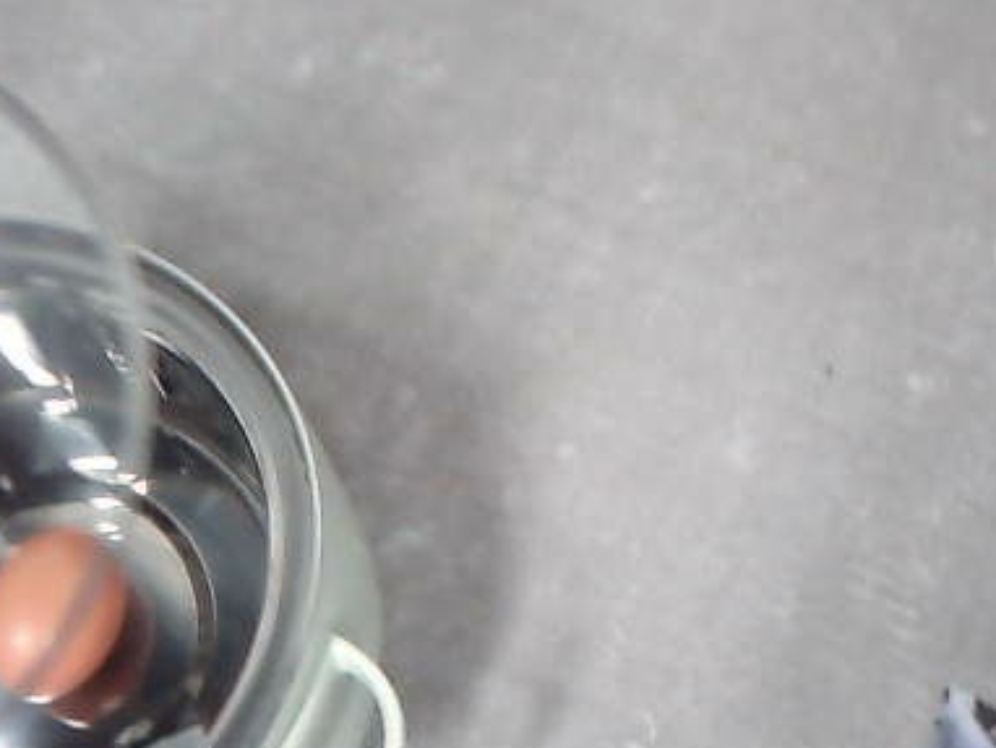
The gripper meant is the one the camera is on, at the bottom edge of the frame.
Tell me the distance from the viewpoint to the reddish-brown egg. Report lengths in millimetres. 385 millimetres.
Does reaching the reddish-brown egg mean moving the hand left or right? Left.
The pot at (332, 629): nearer than 350 millimetres to the end effector's fingertips? Yes.
